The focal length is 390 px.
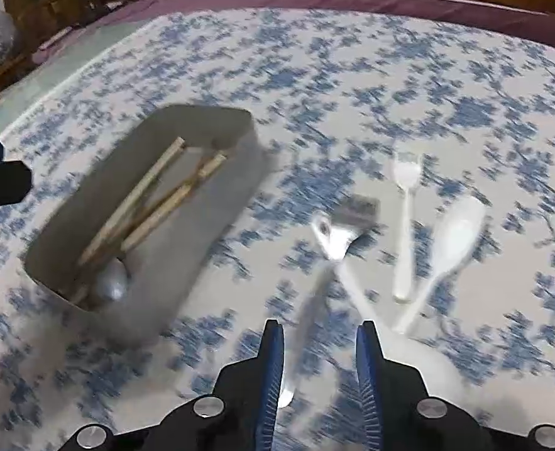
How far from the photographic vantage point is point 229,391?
84 mm

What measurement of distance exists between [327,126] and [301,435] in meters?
0.29

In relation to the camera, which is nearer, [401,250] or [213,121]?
[401,250]

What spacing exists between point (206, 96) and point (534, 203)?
39.0 cm

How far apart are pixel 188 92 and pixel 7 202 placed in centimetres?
38.3

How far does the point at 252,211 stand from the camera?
12.52 inches

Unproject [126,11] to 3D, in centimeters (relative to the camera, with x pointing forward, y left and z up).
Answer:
(145.0, 69.6, 94.9)

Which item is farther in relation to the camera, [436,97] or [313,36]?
[313,36]

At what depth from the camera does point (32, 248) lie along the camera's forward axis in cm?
26.6

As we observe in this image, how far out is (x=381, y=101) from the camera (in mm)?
396

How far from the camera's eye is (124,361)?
247mm

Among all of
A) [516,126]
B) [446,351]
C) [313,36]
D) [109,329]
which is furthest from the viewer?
[313,36]

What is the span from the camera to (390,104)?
0.39 metres

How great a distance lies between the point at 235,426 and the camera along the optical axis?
0.07m

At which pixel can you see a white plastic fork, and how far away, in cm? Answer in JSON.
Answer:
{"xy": [406, 198], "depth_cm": 29.4}

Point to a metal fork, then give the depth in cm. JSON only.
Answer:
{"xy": [344, 224], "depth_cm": 28.3}

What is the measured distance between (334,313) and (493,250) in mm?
126

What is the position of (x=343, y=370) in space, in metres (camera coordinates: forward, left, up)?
(0.218, -0.038, -0.086)

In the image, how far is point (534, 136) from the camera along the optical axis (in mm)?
324
